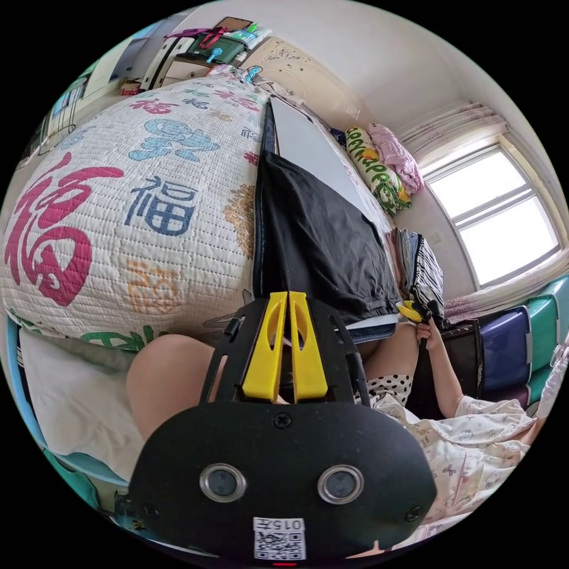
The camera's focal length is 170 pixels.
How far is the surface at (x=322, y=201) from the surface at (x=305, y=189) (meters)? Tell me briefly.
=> The surface at (x=322, y=201) and the surface at (x=305, y=189) are 0.07 m apart.
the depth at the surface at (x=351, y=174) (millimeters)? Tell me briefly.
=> From the lens, the surface at (x=351, y=174) is about 1136 mm away.
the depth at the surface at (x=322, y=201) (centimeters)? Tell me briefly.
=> Looking through the camera, the surface at (x=322, y=201) is about 46 cm away.
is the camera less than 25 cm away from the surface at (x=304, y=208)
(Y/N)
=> N
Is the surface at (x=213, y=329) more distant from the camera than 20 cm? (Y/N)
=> Y
